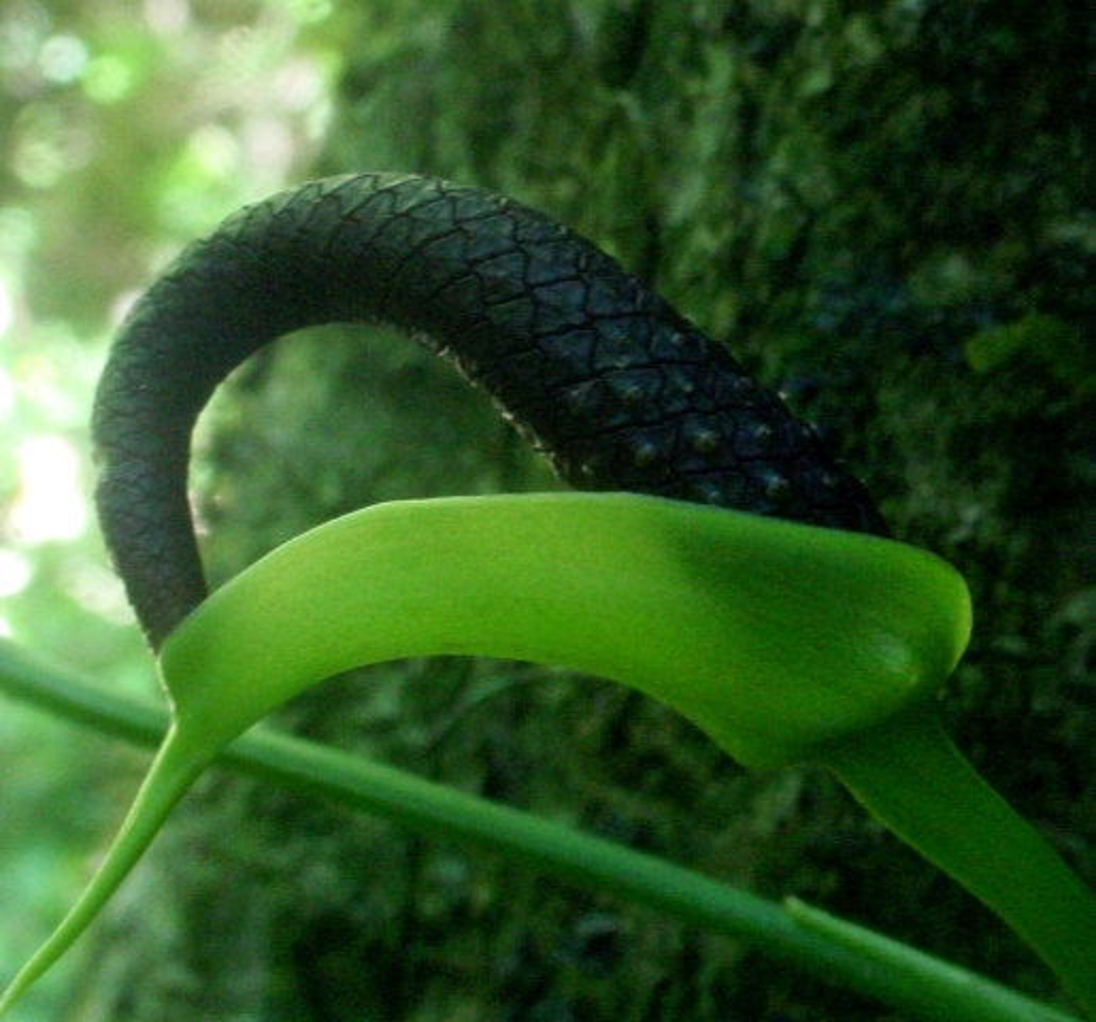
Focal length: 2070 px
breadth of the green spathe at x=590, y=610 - 13 mm.
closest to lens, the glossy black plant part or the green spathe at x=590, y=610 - The green spathe.
